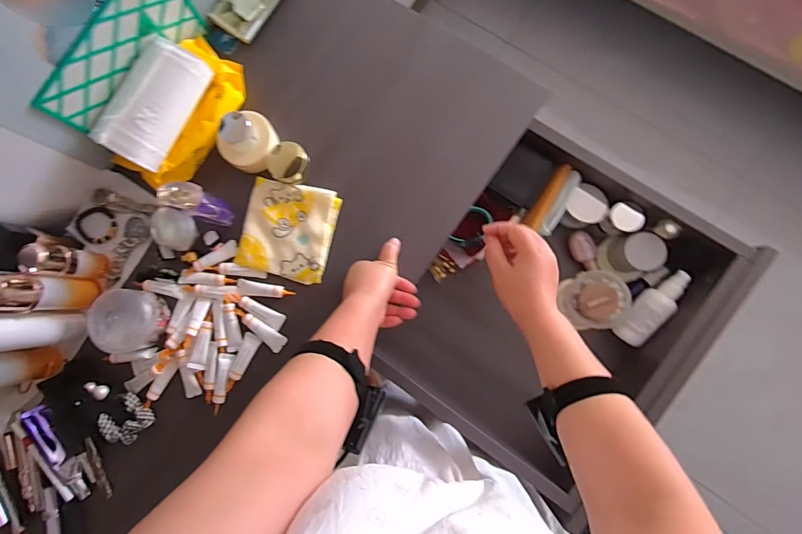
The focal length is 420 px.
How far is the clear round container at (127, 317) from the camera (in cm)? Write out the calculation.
Opposite edges: (85, 317), (169, 317)
Physical size ≈ 11.2 cm
Size in pixels = 169 − 85 = 84 px
Depth = focal length × physical size / size in pixels = 420 × 11.2 / 84 = 56.0 cm
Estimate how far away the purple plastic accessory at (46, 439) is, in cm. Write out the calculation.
Opposite edges: (32, 408), (58, 466)
Physical size ≈ 8.8 cm
Size in pixels = √((58 − 32)² + (466 − 408)²) = 64 px
Depth = focal length × physical size / size in pixels = 420 × 8.8 / 64 = 57.8 cm
